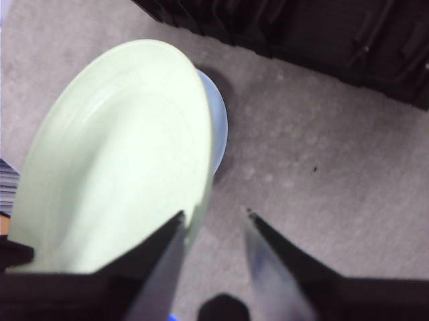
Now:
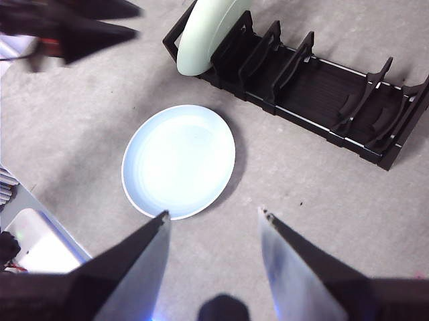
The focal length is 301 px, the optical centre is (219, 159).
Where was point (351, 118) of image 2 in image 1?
[367, 48]
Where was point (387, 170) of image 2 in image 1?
[426, 110]
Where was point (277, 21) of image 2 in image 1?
out of view
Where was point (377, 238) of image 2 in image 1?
[417, 203]
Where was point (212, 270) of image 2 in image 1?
[221, 255]
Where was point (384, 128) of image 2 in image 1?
[417, 53]
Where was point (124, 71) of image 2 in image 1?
[97, 36]
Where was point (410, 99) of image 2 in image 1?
out of view
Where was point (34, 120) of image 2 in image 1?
[24, 109]
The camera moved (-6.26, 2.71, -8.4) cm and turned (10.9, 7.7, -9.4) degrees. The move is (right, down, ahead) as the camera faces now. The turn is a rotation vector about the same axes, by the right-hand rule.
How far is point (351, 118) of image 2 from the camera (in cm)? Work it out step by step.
Same point in image 1: (367, 48)
Lens distortion: small
With the camera's turn undone = (367, 48) rotated by (-10.9, -7.7, 9.4) degrees = (325, 133)
Parallax in x = 325 - 351 = -26 px
Pixels from centre = 325 - 219 = 106 px
Depth = (focal length * move right - pixels from centre * move ahead) / parallax = (301 * (-6.26) - 106 * (-8.4)) / (-26) = (-1884.26 - (-890.4)) / (-26) = -993.86 / (-26) = 38.2 cm
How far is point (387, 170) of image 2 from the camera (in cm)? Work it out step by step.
Same point in image 1: (426, 110)
Lens distortion: small
With the camera's turn undone = (426, 110) rotated by (-10.9, -7.7, 9.4) degrees = (371, 198)
Parallax in y = 198 - 170 = 28 px
Pixels from centre = 198 - 159 = 39 px
Depth = (focal length * move down - pixels from centre * move ahead) / parallax = (301 * 2.71 - 39 * (-8.4)) / 28 = (815.71 - (-327.6)) / 28 = 1143.31 / 28 = 40.8 cm
